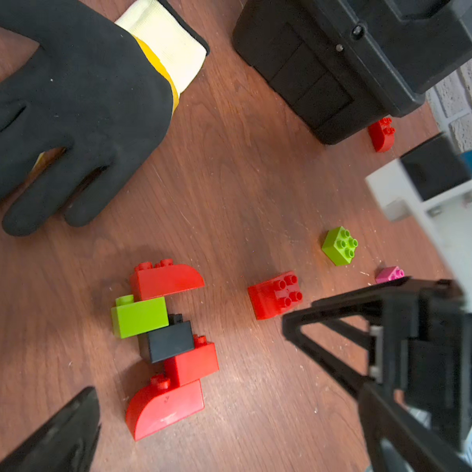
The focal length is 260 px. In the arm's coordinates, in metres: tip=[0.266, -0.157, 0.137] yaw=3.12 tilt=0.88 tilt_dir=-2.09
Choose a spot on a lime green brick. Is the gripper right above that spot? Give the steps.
Lime green brick: pixel (136, 317)
Spot straight below the gripper: (160, 360)
Offset right in the image ≈ -0.018 m
Offset up in the image ≈ 0.026 m
Image right, in the arm's axes = (cos(yaw), sin(yaw)) = (cos(3.12), sin(3.12)) = (-1.000, 0.022)
Image up, in the arm's axes = (-sin(yaw), cos(yaw)) = (-0.022, -1.000)
Move = offset right × image right + offset up × image up = -0.018 × (-1.000, 0.022) + 0.026 × (-0.022, -1.000) = (0.017, -0.026) m
New position = tip + move = (0.266, -0.157) + (0.017, -0.026) = (0.283, -0.183) m
Distance to move = √(0.017² + (-0.026)²) = 0.031 m
Lined up (within 0.02 m)? 0.031 ≥ 0.02, so no
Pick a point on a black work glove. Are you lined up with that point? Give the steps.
Black work glove: pixel (92, 97)
Spot straight below the gripper: (160, 360)
Offset right in the image ≈ -0.063 m
Offset up in the image ≈ 0.181 m
Image right, in the arm's axes = (cos(yaw), sin(yaw)) = (cos(3.12), sin(3.12)) = (-1.000, 0.022)
Image up, in the arm's axes = (-sin(yaw), cos(yaw)) = (-0.022, -1.000)
Move = offset right × image right + offset up × image up = -0.063 × (-1.000, 0.022) + 0.181 × (-0.022, -1.000) = (0.059, -0.182) m
New position = tip + move = (0.266, -0.157) + (0.059, -0.182) = (0.325, -0.339) m
Distance to move = √(0.059² + (-0.182)²) = 0.191 m
Lined up (within 0.02 m)? 0.191 ≥ 0.02, so no
